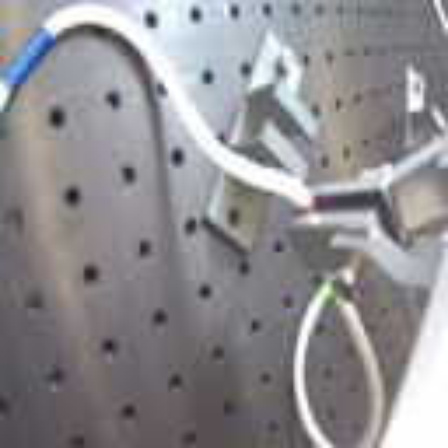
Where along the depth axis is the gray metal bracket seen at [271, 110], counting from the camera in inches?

6.7 inches

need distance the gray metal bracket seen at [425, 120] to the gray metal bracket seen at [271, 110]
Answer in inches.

6.9 inches

